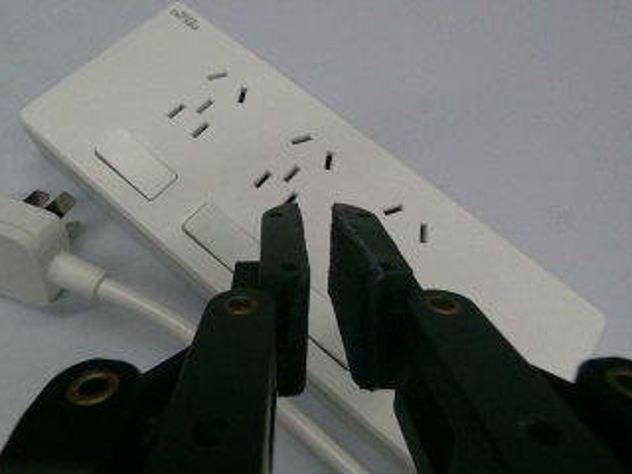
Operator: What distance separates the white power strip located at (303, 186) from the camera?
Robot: 15.7 centimeters.
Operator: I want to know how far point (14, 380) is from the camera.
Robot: 14.0 centimeters.
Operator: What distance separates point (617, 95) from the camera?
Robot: 23.4 centimeters.
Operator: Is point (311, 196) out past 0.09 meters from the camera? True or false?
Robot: True.
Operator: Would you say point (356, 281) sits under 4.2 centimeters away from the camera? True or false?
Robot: False.
